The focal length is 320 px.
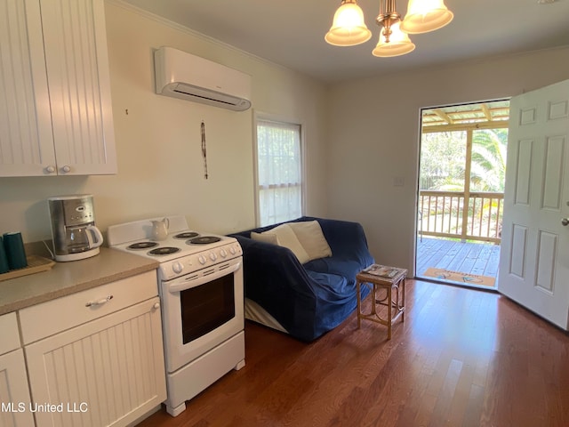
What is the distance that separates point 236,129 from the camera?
3012 mm

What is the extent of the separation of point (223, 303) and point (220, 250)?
1.19ft

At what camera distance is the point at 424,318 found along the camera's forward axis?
9.48 feet

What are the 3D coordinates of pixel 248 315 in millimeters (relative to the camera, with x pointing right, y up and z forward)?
(-325, -920, 2857)

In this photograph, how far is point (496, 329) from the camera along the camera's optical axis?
266cm

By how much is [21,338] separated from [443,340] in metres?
2.66

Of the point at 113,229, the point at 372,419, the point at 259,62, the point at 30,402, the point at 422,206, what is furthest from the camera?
the point at 422,206

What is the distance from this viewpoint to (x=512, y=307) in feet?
10.1

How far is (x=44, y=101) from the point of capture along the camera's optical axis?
155 centimetres

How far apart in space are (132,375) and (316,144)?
330cm

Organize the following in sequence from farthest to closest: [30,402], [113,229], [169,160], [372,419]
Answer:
[169,160] → [113,229] → [372,419] → [30,402]

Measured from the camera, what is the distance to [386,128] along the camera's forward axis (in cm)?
391

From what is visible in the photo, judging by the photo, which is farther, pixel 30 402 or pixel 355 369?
pixel 355 369

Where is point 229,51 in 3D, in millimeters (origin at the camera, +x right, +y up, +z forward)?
(-495, 1469, 2863)

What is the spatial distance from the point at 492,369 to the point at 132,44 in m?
3.29

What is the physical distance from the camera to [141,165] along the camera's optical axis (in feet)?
7.50

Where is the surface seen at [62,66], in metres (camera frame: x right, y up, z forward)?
(-1.12, 0.74, 1.59)

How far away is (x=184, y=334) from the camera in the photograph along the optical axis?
181 cm

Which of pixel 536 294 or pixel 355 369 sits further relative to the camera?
pixel 536 294

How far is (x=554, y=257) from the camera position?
107 inches

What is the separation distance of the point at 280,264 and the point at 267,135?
1.61m

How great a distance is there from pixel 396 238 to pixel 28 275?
11.8 feet

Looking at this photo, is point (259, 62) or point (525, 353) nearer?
point (525, 353)
